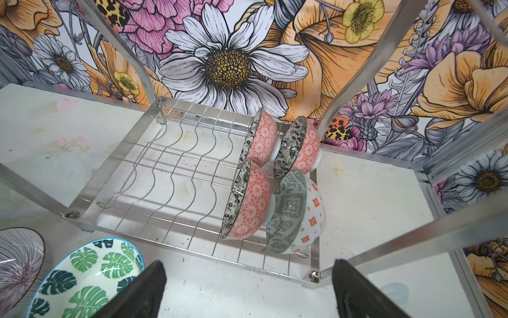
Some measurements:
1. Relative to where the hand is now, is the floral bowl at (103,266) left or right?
left
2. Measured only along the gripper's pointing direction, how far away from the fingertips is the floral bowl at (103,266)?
11.4 centimetres
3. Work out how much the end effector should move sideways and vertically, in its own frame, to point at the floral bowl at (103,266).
21.4 centimetres left, 15.2 centimetres down
